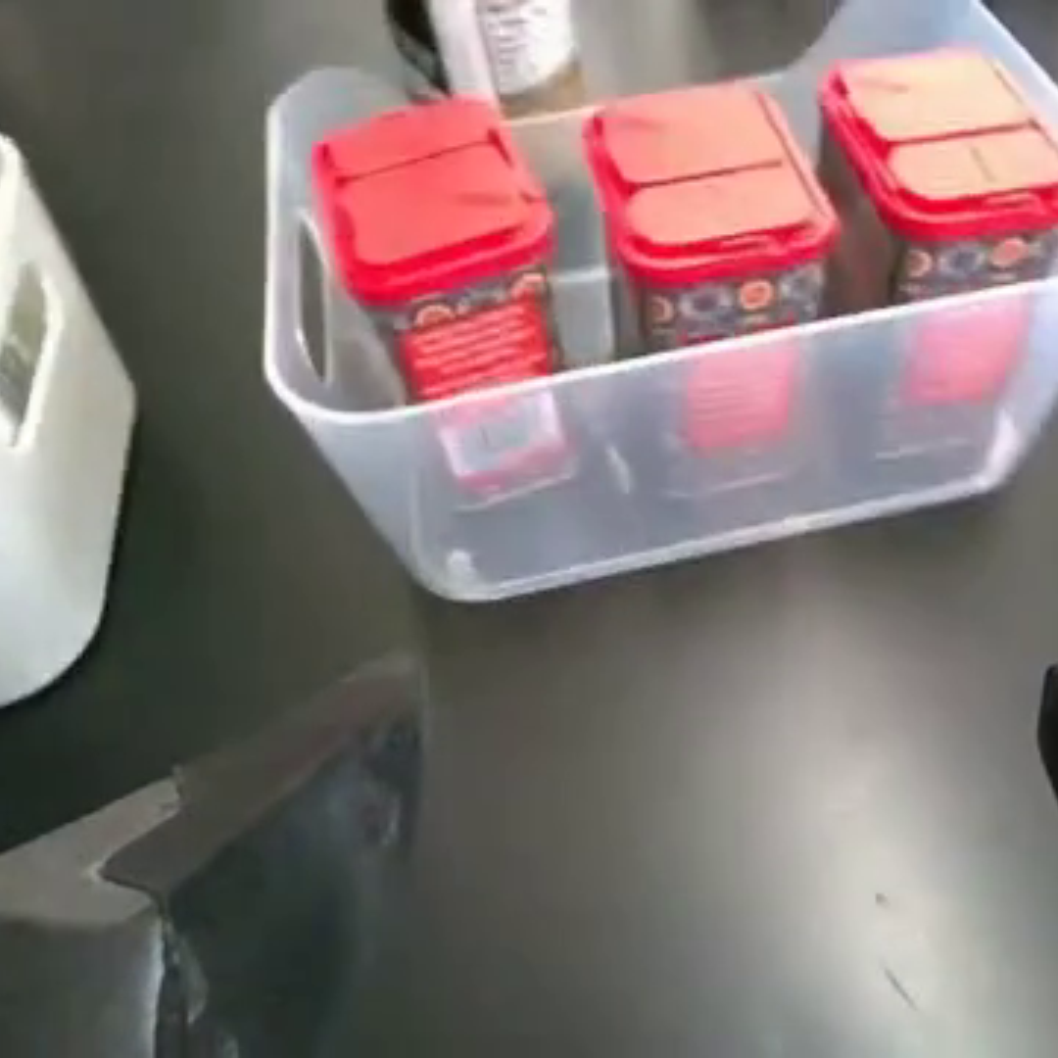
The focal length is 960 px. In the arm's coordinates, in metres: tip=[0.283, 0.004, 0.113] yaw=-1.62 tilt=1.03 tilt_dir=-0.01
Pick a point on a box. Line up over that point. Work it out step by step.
Box: pixel (603, 530)
Going straight down, the gripper lands at: (740, 957)
Gap right in the image ≈ -0.028 m
Gap up in the image ≈ 0.090 m
Image right, in the arm's axes = (cos(yaw), sin(yaw)) = (cos(-1.62), sin(-1.62)) = (-0.049, -0.999)
Image up, in the arm's axes = (-sin(yaw), cos(yaw)) = (0.999, -0.049)
Move = gap right * image right + gap up * image up = -0.028 * (-0.049, -0.999) + 0.090 * (0.999, -0.049) = (0.091, 0.024) m
Target = tip + move = (0.283, 0.004) + (0.091, 0.024) = (0.374, 0.028) m
Distance to move = sqrt(0.091^2 + 0.024^2) = 0.094 m
Lined up before moving (within 0.02 m)? 0.094 >= 0.02, so no
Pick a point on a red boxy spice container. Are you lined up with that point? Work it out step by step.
Red boxy spice container: pixel (436, 207)
Going straight down, the gripper lands at: (740, 957)
Gap right in the image ≈ -0.060 m
Gap up in the image ≈ 0.131 m
Image right, in the arm's axes = (cos(yaw), sin(yaw)) = (cos(-1.62), sin(-1.62)) = (-0.049, -0.999)
Image up, in the arm's axes = (-sin(yaw), cos(yaw)) = (0.999, -0.049)
Move = gap right * image right + gap up * image up = -0.060 * (-0.049, -0.999) + 0.131 * (0.999, -0.049) = (0.134, 0.054) m
Target = tip + move = (0.283, 0.004) + (0.134, 0.054) = (0.417, 0.058) m
Distance to move = sqrt(0.134^2 + 0.054^2) = 0.144 m
Lined up (within 0.02 m)? 0.144 >= 0.02, so no
